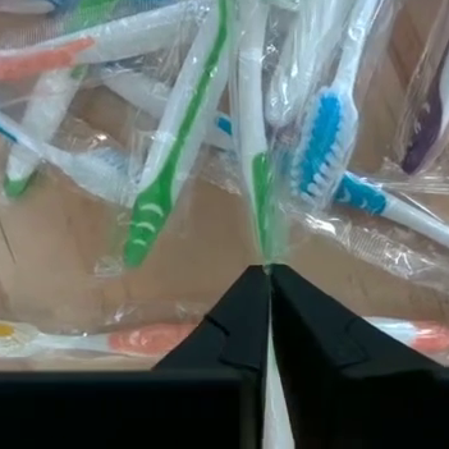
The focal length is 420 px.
Along the line the hand is pointing, how far ahead of the fingertips does the green-accented toothbrush @ (x=58, y=83) lie, in cm? Answer in JSON.
Answer:
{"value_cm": 5.6}
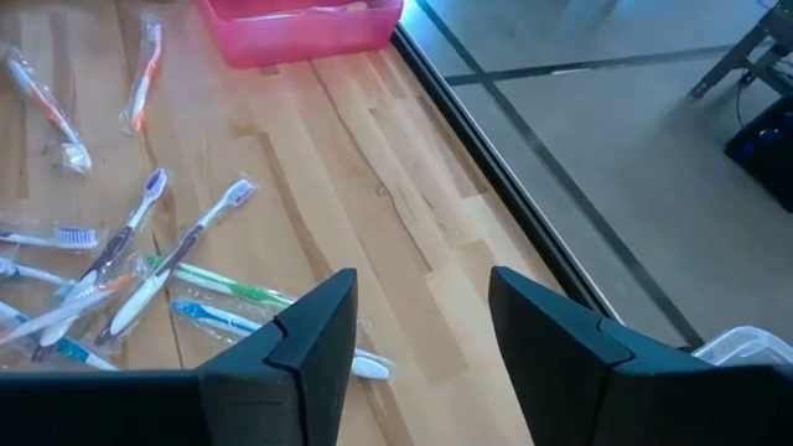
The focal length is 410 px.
Along the line the hand is pointing, how far ahead of the fingertips does the toothbrush @ (x=240, y=190) lie, in cm? Answer in JSON.
Answer:
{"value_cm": 28.7}
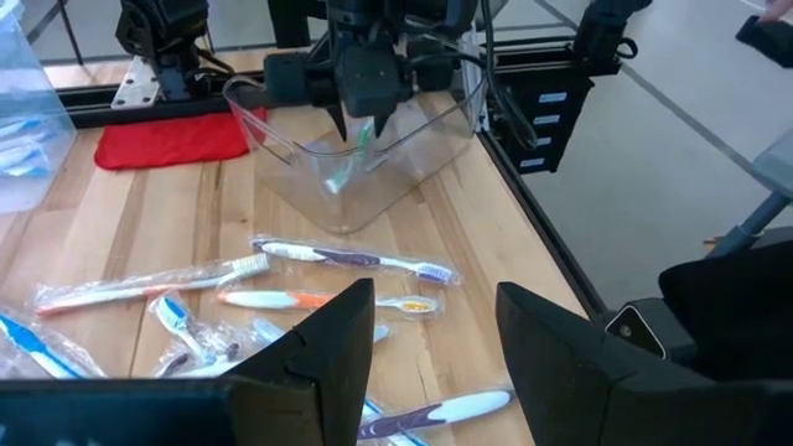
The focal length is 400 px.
Along the line the hand is pointing, how far ahead of the fingertips does the toothbrush @ (x=428, y=271) lie, in cm? Answer in JSON.
Answer:
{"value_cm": 22.5}
